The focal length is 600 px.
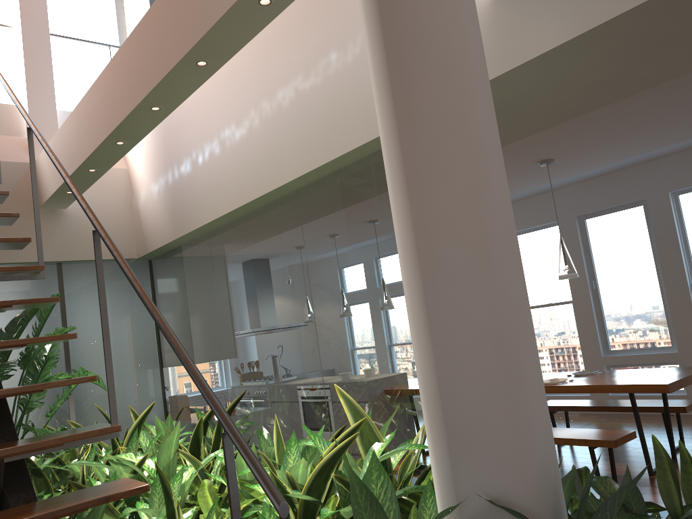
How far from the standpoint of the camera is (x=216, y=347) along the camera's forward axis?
4.52 m

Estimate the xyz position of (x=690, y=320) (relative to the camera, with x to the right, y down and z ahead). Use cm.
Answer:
(358, 64, 624)

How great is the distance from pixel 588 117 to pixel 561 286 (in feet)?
12.9

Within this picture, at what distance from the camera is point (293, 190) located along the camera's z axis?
365 cm

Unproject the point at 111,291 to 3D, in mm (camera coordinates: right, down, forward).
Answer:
(-2030, 278, 5196)

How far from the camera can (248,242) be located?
4.11 meters

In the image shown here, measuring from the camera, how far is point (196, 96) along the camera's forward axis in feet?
14.1

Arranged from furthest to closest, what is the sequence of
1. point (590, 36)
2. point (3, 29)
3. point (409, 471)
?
point (3, 29) → point (409, 471) → point (590, 36)

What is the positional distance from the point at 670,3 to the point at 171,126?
11.9ft

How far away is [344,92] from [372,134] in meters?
0.31

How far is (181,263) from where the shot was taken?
4.95 metres

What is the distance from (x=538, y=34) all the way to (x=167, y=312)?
157 inches

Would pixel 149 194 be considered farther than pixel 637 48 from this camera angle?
Yes

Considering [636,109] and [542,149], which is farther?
[542,149]

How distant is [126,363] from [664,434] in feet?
16.2

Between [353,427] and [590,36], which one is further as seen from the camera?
[353,427]

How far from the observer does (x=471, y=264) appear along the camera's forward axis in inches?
59.0

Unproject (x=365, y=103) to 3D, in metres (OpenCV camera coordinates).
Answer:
(0.10, -0.76, 2.92)

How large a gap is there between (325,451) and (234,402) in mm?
1590

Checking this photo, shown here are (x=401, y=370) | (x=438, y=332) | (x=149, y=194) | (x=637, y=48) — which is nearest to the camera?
(x=438, y=332)

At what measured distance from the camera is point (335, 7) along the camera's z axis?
10.1 feet

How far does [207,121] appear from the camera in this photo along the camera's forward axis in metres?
4.19

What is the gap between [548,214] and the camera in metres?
7.45
